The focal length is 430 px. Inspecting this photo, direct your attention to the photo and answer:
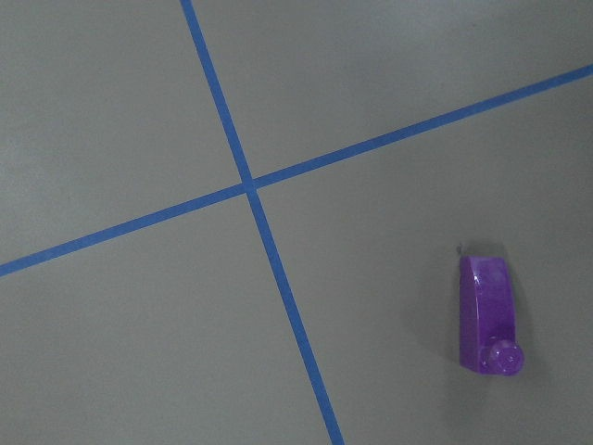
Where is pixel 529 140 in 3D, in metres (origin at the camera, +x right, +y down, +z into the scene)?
(0.218, -0.079, 0.404)

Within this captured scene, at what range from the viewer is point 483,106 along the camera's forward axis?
40.9 cm

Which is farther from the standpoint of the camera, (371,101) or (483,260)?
(371,101)

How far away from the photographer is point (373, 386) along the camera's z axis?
1.226 ft

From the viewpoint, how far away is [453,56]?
41.6cm

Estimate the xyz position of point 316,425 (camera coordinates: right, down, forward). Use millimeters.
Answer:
(17, 172, 368)

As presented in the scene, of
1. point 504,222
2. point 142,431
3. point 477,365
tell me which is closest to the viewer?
point 477,365

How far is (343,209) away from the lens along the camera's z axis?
15.52 inches

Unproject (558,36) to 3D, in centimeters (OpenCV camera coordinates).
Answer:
(25.6, -18.4, 41.9)

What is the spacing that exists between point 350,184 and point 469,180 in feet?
0.361

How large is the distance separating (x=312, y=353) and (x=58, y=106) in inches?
12.93

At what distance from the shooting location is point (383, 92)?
0.410m

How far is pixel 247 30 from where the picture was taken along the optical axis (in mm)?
418

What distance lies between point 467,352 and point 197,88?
338mm

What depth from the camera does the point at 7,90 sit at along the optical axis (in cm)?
40.7

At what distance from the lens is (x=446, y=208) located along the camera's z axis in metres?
0.395

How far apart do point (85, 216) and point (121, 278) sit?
66 millimetres

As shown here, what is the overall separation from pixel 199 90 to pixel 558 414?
435mm

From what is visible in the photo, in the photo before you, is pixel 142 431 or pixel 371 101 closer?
pixel 142 431

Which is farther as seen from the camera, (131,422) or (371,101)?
(371,101)

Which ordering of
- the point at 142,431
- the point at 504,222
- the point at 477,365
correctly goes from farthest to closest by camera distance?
1. the point at 504,222
2. the point at 142,431
3. the point at 477,365

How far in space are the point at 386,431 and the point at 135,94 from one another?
0.380m

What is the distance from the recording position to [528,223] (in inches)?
15.52
